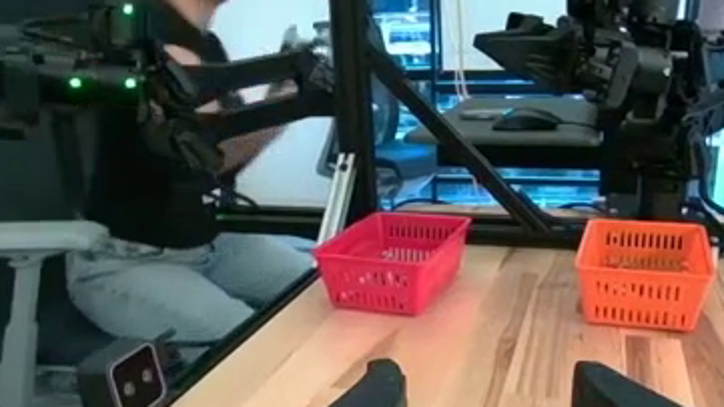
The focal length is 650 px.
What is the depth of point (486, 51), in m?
0.575
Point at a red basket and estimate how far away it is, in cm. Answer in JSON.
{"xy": [388, 285], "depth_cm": 58.7}
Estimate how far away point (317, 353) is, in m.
0.532
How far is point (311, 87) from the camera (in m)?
0.795
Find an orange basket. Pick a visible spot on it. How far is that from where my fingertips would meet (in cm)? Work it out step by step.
Where the fingertips would meet: at (500, 386), depth ≈ 10.9 cm
Orange basket: at (650, 253), depth ≈ 65.8 cm
Forward = object depth - fingertip depth = 65.8 - 10.9 = 54.9 cm
Right of the fingertips ≈ 20.6 cm
Down from the fingertips ≈ -4.2 cm
Total distance = √(forward² + right² + down²) = √(54.9² + 20.6² + (-4.2)²) = 58.8 cm
